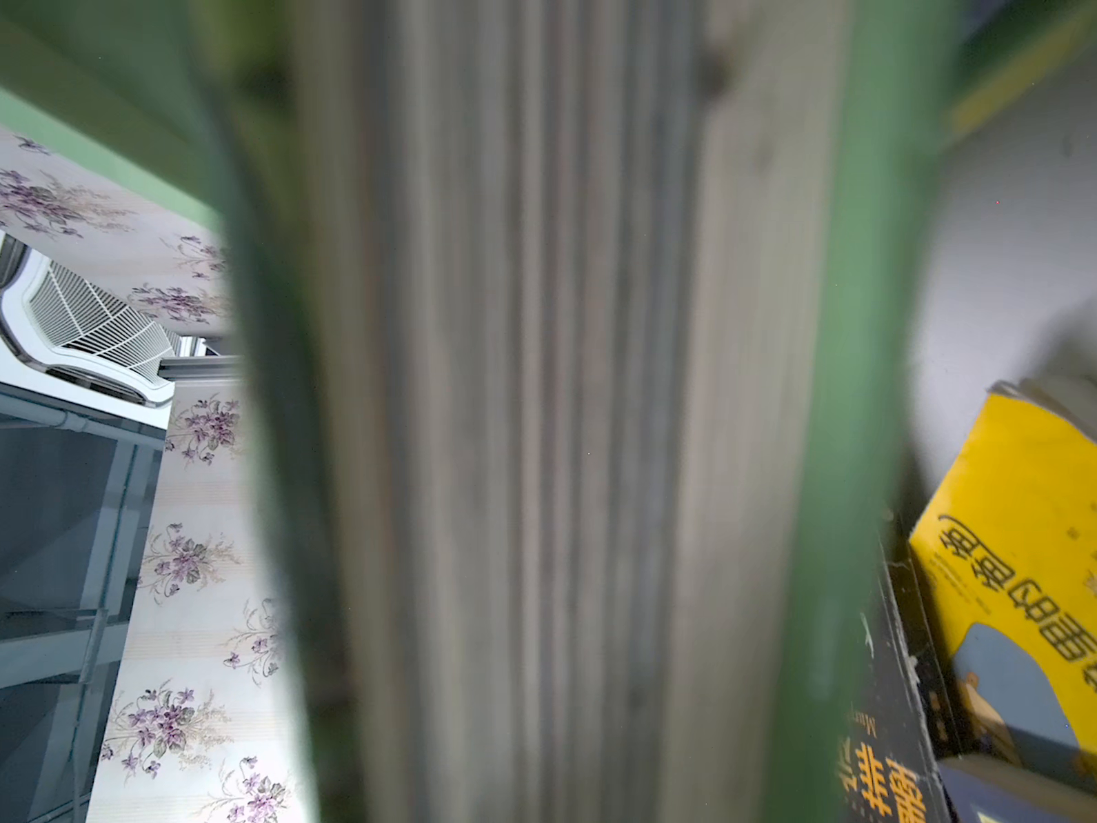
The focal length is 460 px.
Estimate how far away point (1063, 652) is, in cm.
16.5
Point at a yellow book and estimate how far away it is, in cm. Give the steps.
Pixel: (1074, 564)
Edge pixels: (1067, 419), (1067, 783)
Apparent size = 783 - 419 = 364 px
True size ≈ 12.2 cm
Distance from the camera = focal length * true size / apparent size = 460 * 12.2 / 364 = 15.4 cm
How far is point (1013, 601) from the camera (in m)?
0.18
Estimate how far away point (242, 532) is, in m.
0.81
